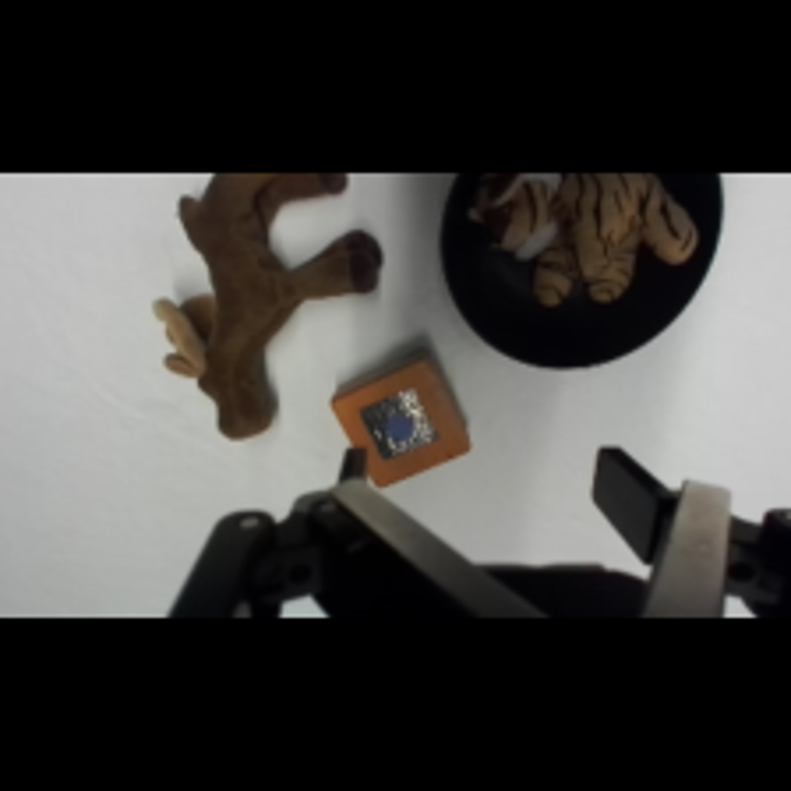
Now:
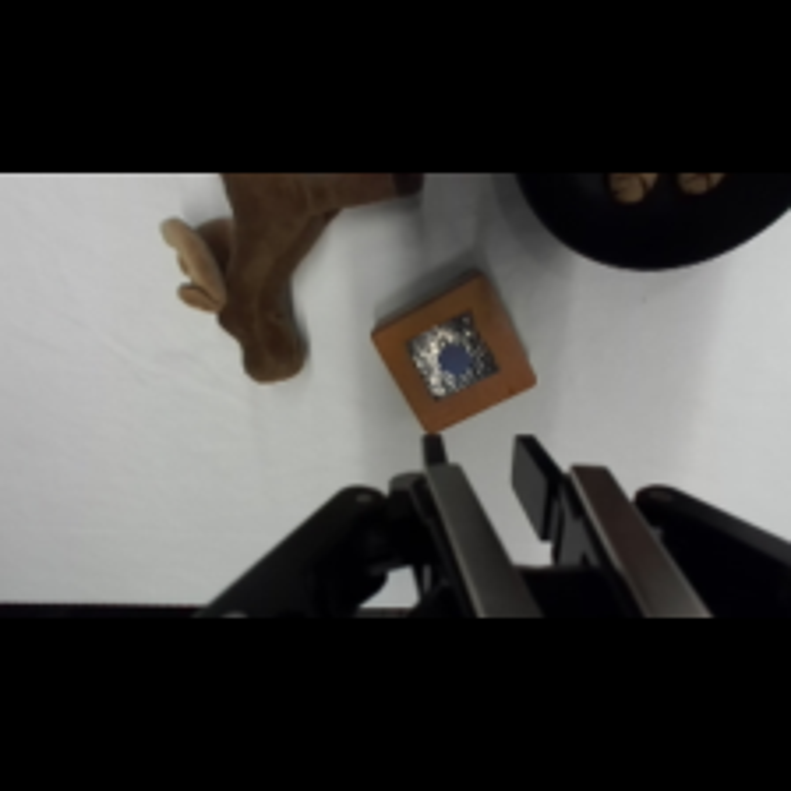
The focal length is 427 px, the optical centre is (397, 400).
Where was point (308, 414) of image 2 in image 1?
[275, 464]
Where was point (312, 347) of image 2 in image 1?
[281, 407]
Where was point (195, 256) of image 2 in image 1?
[181, 332]
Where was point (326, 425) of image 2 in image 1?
[290, 474]
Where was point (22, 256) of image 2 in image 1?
[28, 314]
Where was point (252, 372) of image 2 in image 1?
[225, 430]
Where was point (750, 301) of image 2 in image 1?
[653, 388]
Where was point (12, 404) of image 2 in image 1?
[3, 441]
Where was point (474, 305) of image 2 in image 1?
[419, 382]
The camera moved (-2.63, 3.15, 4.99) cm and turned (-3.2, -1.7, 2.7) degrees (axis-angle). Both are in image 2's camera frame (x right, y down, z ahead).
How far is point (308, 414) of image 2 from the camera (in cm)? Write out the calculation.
In image 1: (275, 464)
Lens distortion: small
Without the rotation = (275, 464) rotated by (3.2, 1.7, -2.7) degrees = (292, 445)
Disparity in y = 445 - 414 = 31 px
Pixels from centre = 445 - 400 = 45 px
Depth = (focal length * move down - pixels from centre * move ahead) / disparity = (427 * 3.15 - 45 * 4.99) / 31 = (1345.05 - 224.55) / 31 = 1120.5 / 31 = 36.1 cm
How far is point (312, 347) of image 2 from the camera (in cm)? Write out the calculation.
In image 1: (281, 407)
Lens distortion: small
Without the rotation = (281, 407) rotated by (3.2, 1.7, -2.7) degrees = (294, 388)
Disparity in y = 388 - 347 = 41 px
Pixels from centre = 388 - 400 = -12 px
Depth = (focal length * move down - pixels from centre * move ahead) / disparity = (427 * 3.15 - (-12) * 4.99) / 41 = (1345.05 - (-59.88)) / 41 = 1404.93 / 41 = 34.3 cm
